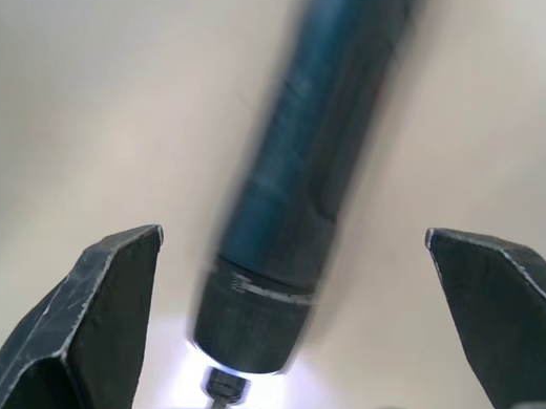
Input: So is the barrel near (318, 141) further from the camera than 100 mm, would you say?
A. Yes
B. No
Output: A
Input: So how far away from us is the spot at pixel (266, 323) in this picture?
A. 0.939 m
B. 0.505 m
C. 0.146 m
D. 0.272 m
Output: C
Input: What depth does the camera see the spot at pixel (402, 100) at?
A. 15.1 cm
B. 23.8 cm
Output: A
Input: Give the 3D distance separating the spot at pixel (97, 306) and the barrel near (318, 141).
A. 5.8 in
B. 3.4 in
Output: B
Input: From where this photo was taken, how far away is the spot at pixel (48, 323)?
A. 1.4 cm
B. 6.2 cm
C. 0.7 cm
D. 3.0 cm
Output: B
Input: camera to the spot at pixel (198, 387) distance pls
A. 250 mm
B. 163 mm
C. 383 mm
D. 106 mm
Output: B
